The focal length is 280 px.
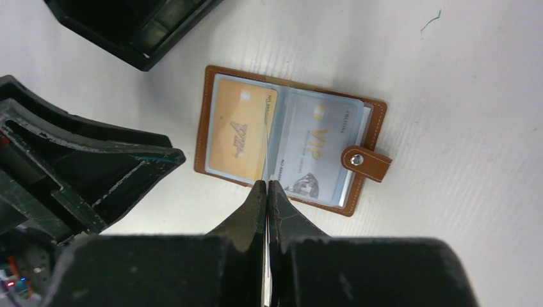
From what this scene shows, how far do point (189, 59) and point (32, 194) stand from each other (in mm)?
158

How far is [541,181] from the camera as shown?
202 millimetres

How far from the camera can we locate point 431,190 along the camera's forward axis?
22.5 centimetres

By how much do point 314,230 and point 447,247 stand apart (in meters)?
0.050

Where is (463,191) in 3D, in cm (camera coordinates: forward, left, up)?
(21.9, -15.4, -3.0)

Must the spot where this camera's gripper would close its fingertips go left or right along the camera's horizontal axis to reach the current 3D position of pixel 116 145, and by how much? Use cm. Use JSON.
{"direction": "left", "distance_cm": 10.7}

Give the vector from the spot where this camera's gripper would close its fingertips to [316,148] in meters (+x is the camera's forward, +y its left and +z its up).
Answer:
(0.083, -0.040, 0.022)

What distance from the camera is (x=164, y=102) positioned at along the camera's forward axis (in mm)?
272

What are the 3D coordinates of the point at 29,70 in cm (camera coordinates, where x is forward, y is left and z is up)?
(30.9, 27.1, 9.5)

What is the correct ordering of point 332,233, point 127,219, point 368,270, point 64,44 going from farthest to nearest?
1. point 127,219
2. point 64,44
3. point 332,233
4. point 368,270

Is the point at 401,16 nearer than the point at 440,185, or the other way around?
the point at 401,16

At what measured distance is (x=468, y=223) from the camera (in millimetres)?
224

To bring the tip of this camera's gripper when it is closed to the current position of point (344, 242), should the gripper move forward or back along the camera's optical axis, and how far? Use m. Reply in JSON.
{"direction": "back", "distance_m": 0.116}

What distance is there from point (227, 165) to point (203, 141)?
0.109 feet

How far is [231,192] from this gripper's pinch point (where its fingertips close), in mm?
137

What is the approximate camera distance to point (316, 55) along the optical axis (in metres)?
0.221

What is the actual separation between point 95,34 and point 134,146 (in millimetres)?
86

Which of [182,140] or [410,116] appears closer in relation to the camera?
[410,116]

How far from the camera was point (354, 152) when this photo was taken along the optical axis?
0.713ft

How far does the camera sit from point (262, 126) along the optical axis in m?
0.242

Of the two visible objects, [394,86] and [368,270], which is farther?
[394,86]

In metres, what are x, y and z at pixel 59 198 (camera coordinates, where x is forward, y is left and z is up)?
(0.169, 0.130, -0.027)

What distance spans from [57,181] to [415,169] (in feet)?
0.832

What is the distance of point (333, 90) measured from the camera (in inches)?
8.87

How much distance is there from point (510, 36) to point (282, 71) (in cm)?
15.9

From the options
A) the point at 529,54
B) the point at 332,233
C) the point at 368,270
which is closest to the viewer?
the point at 368,270

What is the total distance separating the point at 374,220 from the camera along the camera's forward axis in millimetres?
246
